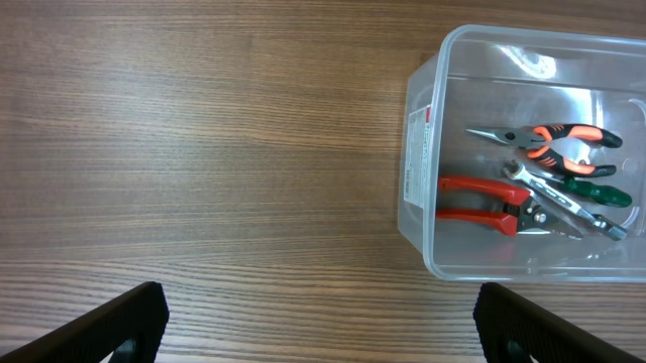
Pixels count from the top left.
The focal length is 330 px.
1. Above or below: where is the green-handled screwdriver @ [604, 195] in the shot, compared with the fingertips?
above
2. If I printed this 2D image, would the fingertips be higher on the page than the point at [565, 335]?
yes
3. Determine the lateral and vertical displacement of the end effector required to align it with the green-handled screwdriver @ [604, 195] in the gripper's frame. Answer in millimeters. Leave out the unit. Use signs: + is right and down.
[297, 92]
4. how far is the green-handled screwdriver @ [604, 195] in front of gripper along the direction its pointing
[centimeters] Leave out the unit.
23
